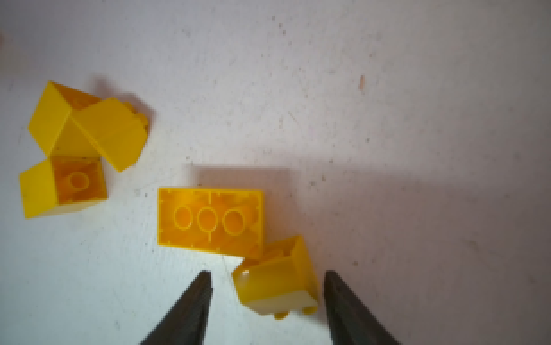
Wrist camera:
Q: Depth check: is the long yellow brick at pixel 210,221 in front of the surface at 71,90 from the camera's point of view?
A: yes
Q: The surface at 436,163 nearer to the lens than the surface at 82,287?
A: yes
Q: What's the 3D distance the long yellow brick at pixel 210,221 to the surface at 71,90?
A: approximately 138mm
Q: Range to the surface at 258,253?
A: approximately 94mm
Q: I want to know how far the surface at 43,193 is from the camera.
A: approximately 131mm
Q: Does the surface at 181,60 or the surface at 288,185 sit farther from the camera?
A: the surface at 181,60
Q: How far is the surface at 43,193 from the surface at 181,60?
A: approximately 128mm
